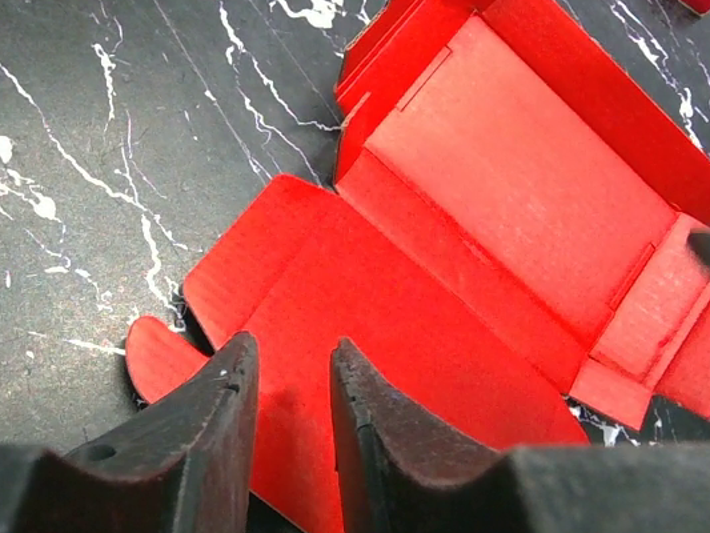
In this photo, of point (207, 239) and point (672, 200), the one closer to the camera is point (207, 239).
In this photo, of point (657, 229) and point (469, 288), the one closer to the camera is point (469, 288).
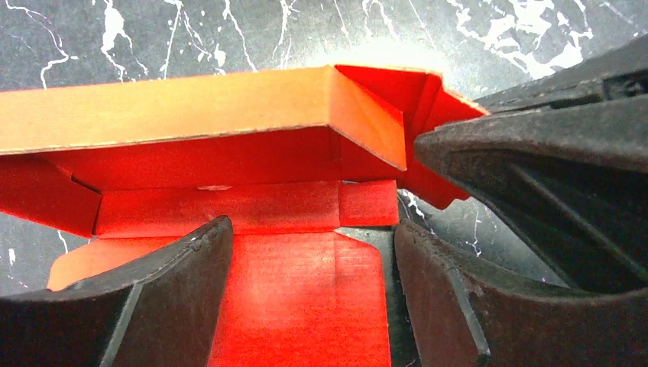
In this photo, of point (260, 187) and point (435, 168), the one closer to the camera is point (435, 168).
In this photo, of point (264, 92) and point (158, 177), the one closer to the camera is point (264, 92).
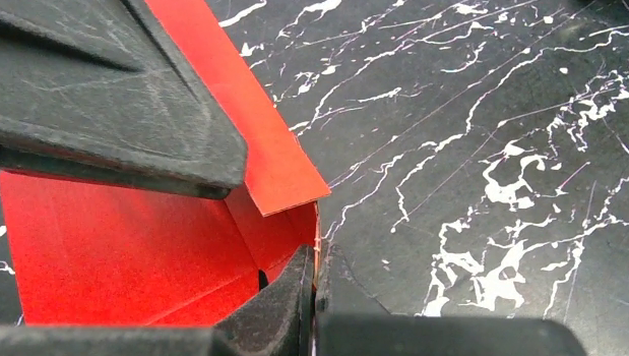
In this photo, of point (530, 87) and point (67, 56), the one closer to the camera is point (67, 56).
In this photo, of point (427, 3) and point (183, 313), the one closer to the camera is point (183, 313).
